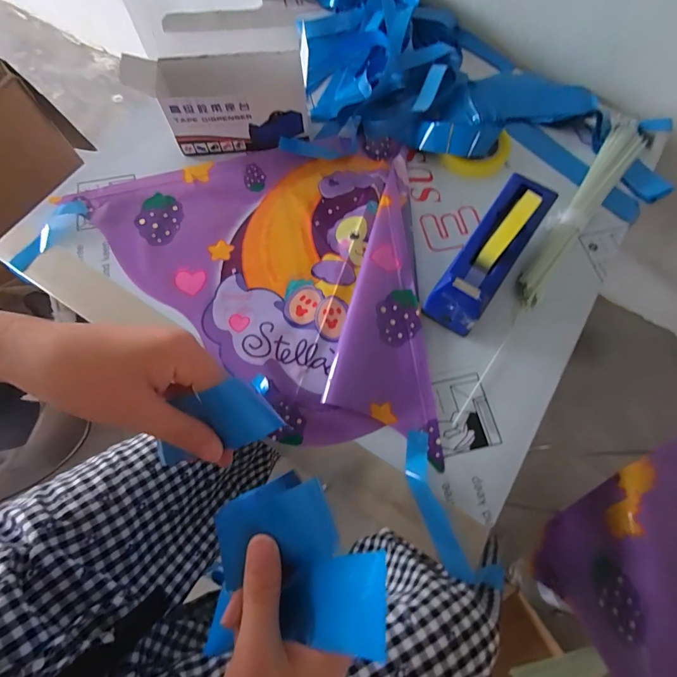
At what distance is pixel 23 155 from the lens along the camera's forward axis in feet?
2.64

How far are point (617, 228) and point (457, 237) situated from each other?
251 mm

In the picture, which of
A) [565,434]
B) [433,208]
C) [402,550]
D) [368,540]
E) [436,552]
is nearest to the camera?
[436,552]

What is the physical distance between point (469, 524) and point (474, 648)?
11.4cm

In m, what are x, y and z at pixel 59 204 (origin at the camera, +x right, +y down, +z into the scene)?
(-0.434, -0.209, 0.579)

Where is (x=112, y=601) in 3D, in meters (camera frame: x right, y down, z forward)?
(-0.220, 0.256, 0.363)

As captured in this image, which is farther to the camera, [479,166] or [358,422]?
[479,166]

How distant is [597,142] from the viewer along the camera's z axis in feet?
2.06

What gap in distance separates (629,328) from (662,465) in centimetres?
61.0

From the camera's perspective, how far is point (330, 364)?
0.50 metres

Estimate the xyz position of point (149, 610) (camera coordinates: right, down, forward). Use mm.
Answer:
(-194, 279, 383)

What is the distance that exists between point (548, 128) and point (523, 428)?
1.701 feet

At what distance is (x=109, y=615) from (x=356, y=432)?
1.007 feet

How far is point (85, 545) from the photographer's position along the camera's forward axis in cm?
38.5

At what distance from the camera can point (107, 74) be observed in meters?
1.34

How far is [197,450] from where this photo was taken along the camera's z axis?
22.4 centimetres

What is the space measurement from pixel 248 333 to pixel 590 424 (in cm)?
85.3

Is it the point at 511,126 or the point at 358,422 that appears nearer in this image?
the point at 358,422

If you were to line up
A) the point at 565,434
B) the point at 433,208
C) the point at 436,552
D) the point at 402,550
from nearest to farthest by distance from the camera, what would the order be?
the point at 436,552
the point at 402,550
the point at 433,208
the point at 565,434

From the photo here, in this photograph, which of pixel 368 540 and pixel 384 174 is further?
pixel 384 174

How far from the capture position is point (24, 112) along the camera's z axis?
2.658 feet

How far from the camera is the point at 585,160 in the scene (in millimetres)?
620

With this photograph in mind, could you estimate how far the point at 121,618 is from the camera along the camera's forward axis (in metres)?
0.36
